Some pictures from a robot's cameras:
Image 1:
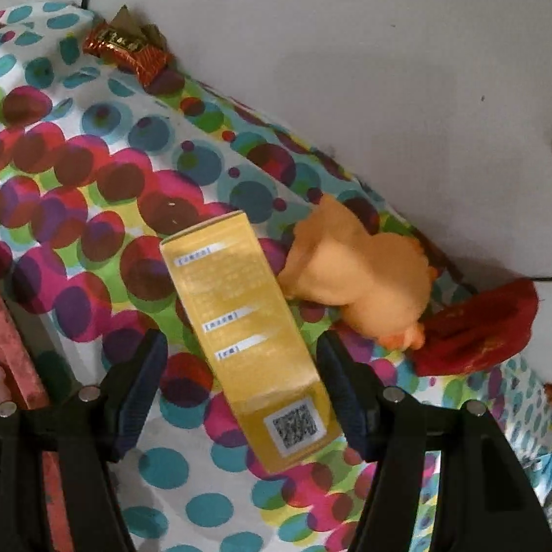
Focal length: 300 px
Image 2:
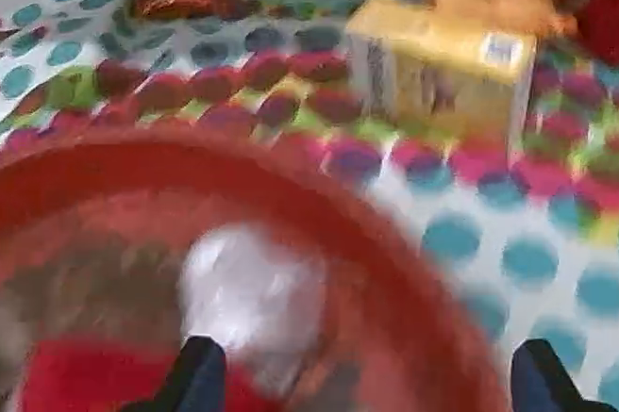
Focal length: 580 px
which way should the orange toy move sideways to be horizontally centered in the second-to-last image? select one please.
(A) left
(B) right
A
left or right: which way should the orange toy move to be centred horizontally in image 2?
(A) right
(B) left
B
